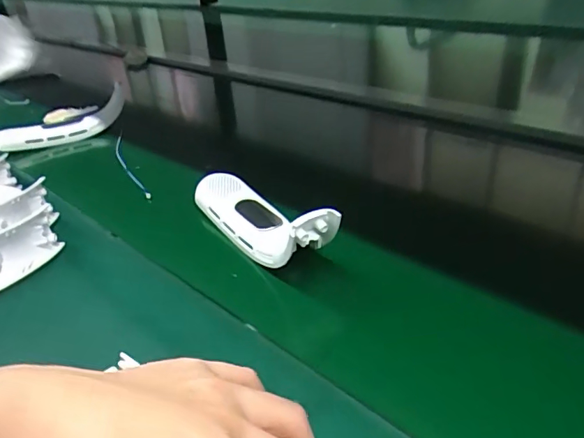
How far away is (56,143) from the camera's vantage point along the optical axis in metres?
0.69

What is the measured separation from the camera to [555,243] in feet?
4.36

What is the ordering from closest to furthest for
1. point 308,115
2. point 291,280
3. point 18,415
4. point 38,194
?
1. point 18,415
2. point 291,280
3. point 38,194
4. point 308,115

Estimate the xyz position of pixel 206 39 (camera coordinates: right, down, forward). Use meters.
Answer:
(-0.313, -0.653, 1.765)

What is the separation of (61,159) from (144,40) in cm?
161.2

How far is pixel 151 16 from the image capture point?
6.042 ft

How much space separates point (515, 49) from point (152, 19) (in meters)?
1.77

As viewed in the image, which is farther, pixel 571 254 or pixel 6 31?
pixel 571 254

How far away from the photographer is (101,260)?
42.5 centimetres

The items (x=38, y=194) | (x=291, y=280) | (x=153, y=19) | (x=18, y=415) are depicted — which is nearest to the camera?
(x=18, y=415)

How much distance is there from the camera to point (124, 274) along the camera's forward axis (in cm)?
40.7

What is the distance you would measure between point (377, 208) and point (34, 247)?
1.08 meters

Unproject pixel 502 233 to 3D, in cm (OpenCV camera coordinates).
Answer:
(56.4, 3.8, 134.4)

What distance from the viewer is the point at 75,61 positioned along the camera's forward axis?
1269 mm

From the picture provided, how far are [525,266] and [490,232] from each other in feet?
0.46

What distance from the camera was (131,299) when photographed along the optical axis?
382 millimetres

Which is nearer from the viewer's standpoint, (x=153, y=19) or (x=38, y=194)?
(x=38, y=194)

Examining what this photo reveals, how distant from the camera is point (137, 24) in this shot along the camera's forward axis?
6.453 ft

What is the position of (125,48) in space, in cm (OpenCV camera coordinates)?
(-37.8, -38.6, 109.0)

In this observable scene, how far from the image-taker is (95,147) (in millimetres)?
700

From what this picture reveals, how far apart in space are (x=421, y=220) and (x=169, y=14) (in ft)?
3.86

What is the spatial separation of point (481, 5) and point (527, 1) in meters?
0.10

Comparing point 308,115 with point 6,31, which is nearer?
point 6,31
